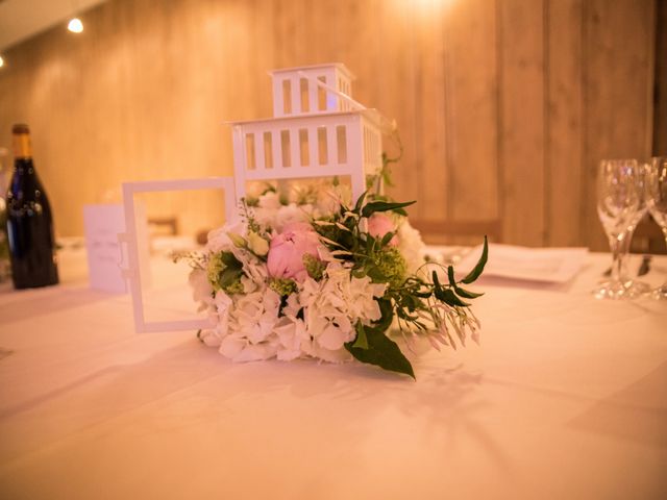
- Tell me how far into the scene the wine glass at (618, 218) sits, measured from the camera.
- 86.7 cm
- What is the longest measurement of the dark wine bottle at (28, 220)?
- 29.1 cm
- how wide the white place card at (109, 245) is?
- 11.0 cm
- What length does the floral centerpiece at (326, 281) have?
- 31.8 cm
- Set the gripper width for the dark wine bottle at (28, 220): how wide is it?
- 7.8 cm
- Before I do anything, I need to know how wide the wine glass at (618, 218) is.
- 5.8 cm
- The floral centerpiece at (326, 281) or the dark wine bottle at (28, 220), which one's closer?
- the floral centerpiece
